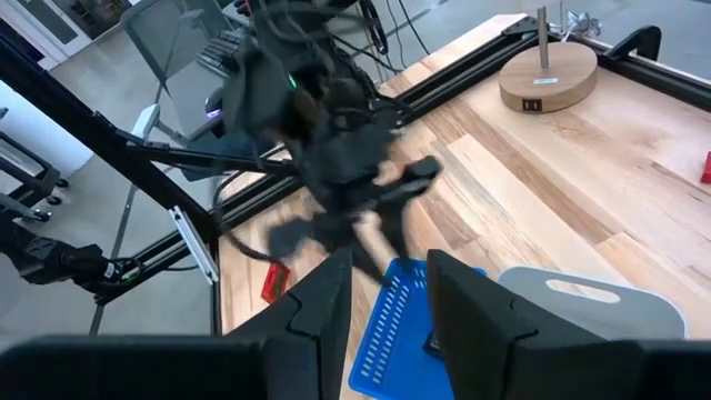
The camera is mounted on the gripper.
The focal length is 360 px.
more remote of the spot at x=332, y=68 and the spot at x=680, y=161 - the spot at x=680, y=161
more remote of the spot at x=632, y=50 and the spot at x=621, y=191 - the spot at x=632, y=50
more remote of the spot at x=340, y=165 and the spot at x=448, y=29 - the spot at x=448, y=29
